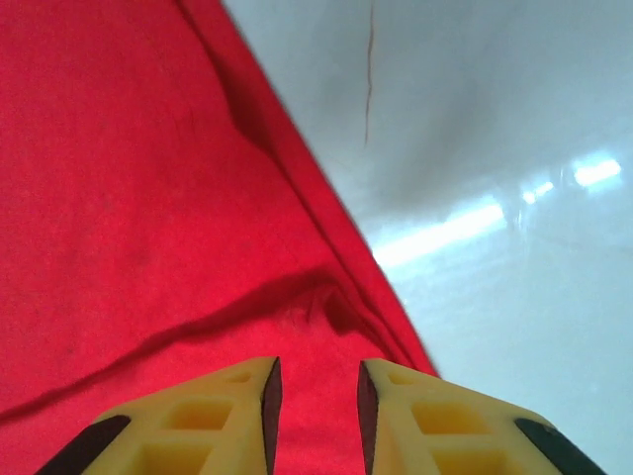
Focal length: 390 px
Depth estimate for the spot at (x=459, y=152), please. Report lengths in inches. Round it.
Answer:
~4 inches
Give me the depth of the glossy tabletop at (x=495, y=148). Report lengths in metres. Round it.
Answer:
~0.10 metres
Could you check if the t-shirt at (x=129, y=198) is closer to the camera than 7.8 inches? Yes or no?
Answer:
yes
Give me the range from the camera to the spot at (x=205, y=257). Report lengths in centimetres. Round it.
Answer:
~14 centimetres
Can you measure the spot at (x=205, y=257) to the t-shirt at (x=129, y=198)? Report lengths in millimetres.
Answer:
~32 millimetres
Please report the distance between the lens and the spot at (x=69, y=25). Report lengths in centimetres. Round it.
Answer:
~11 centimetres
